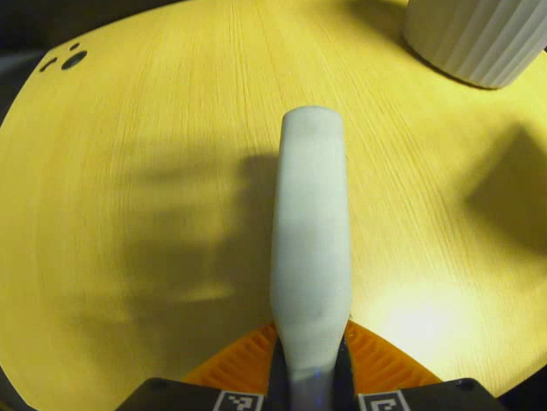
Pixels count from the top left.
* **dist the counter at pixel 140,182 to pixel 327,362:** 0.180 m.
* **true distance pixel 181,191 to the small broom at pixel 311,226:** 0.117 m.
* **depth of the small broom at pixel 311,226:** 0.109 m.
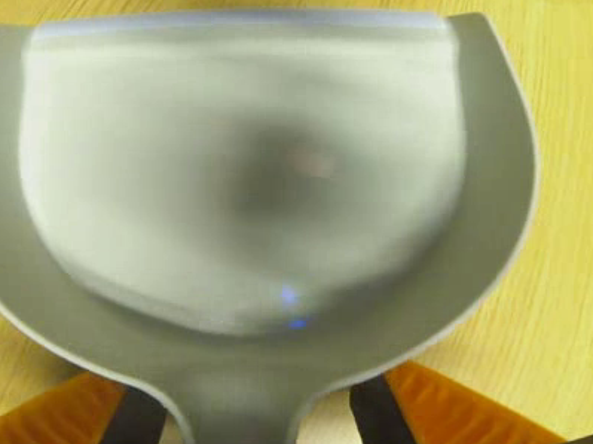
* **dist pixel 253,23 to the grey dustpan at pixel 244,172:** 0.064 m.
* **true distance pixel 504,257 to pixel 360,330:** 0.052 m.
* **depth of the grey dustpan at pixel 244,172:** 0.171 m.
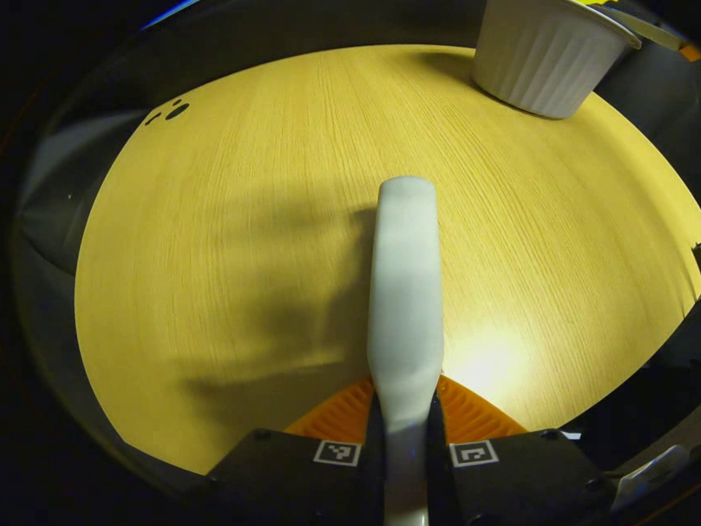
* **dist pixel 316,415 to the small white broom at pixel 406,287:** 0.072 m.
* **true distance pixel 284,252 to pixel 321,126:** 0.132 m.
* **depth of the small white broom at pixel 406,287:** 0.103 m.
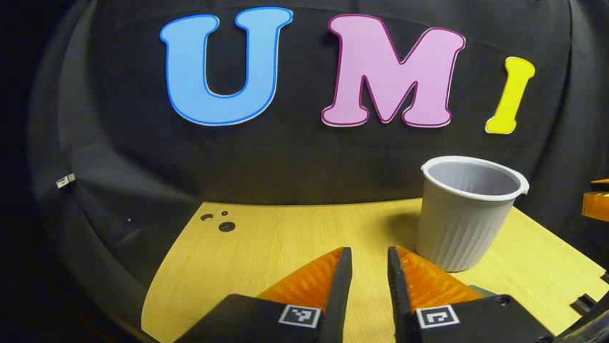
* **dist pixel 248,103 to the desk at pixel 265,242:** 0.321 m.
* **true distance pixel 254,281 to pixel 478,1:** 0.800 m.
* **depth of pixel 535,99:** 0.357 m.
